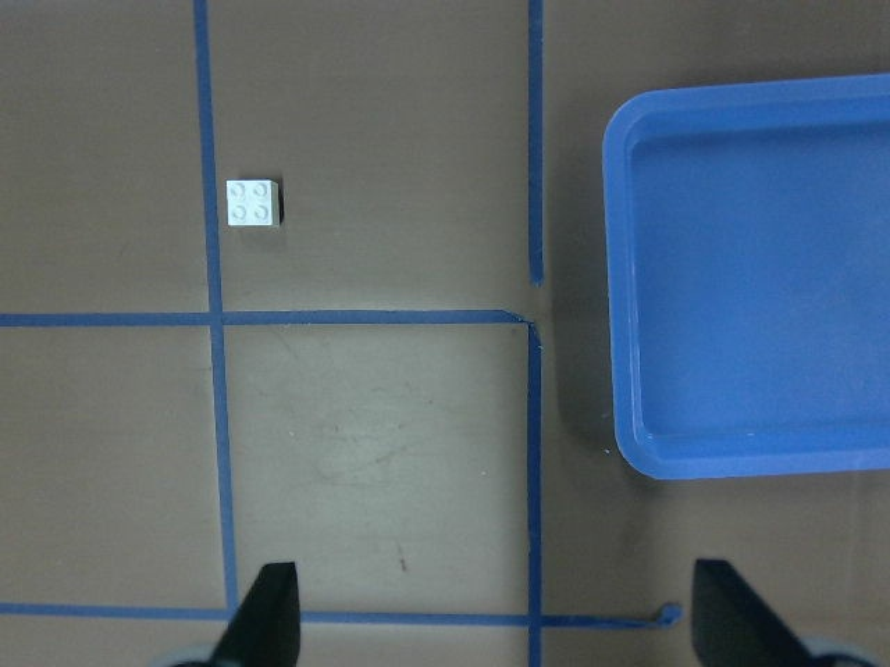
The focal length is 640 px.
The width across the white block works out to 3.6 centimeters.
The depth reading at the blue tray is 45.6 centimeters.
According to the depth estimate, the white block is 46.8 centimeters from the camera.
